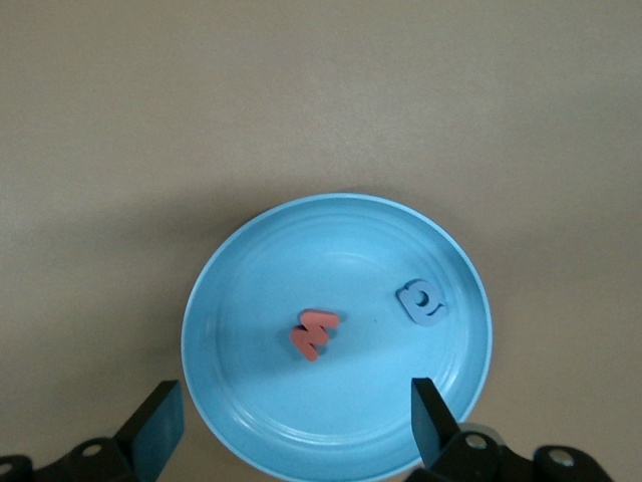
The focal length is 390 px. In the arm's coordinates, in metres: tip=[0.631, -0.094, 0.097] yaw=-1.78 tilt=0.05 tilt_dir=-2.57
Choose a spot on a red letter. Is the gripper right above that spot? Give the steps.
Red letter: at (316, 334)
Spot straight below the gripper: (299, 310)
Gap right in the picture ≈ 0.010 m
Gap up in the picture ≈ -0.015 m
Picture right, in the arm's axes = (cos(yaw), sin(yaw)) = (cos(-1.78), sin(-1.78)) = (-0.208, -0.978)
Picture up, in the arm's axes = (-sin(yaw), cos(yaw)) = (0.978, -0.208)
Move = gap right · picture right + gap up · picture up = 0.010 · (-0.208, -0.978) + (-0.015) · (0.978, -0.208) = (-0.017, -0.007) m
Goal = tip + move = (0.631, -0.094) + (-0.017, -0.007) = (0.614, -0.101) m
Length of the move = √((-0.017)² + (-0.007)²) = 0.018 m
Lined up (within 0.02 m)? 0.018 < 0.02, so yes
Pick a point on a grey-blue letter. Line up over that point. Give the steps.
Grey-blue letter: at (421, 304)
Spot straight below the gripper: (299, 310)
Gap right in the picture ≈ 0.081 m
Gap up in the picture ≈ 0.002 m
Picture right, in the arm's axes = (cos(yaw), sin(yaw)) = (cos(-1.78), sin(-1.78)) = (-0.208, -0.978)
Picture up, in the arm's axes = (-sin(yaw), cos(yaw)) = (0.978, -0.208)
Move = gap right · picture right + gap up · picture up = 0.081 · (-0.208, -0.978) + 0.002 · (0.978, -0.208) = (-0.015, -0.080) m
Goal = tip + move = (0.631, -0.094) + (-0.015, -0.080) = (0.616, -0.174) m
Length of the move = √((-0.015)² + (-0.080)²) = 0.081 m
Already lined up (within 0.02 m)? 0.081 ≥ 0.02, so no
